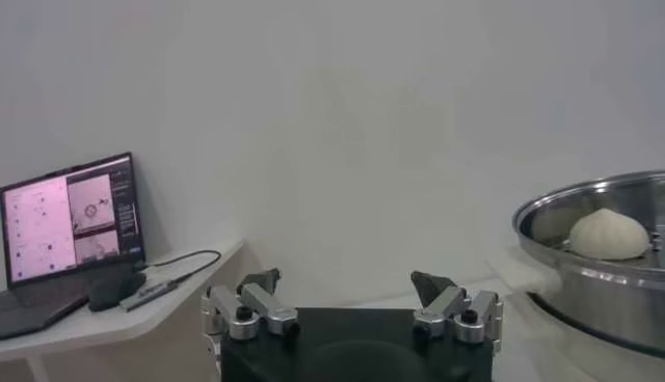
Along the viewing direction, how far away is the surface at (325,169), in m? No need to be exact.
About 0.73 metres.
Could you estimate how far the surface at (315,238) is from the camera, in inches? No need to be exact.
About 30 inches.
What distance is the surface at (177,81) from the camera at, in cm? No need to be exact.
About 75 centimetres.
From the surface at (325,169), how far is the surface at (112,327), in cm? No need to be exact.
About 45 centimetres.
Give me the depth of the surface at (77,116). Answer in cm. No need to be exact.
About 79 centimetres.
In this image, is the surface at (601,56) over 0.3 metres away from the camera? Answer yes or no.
Yes.
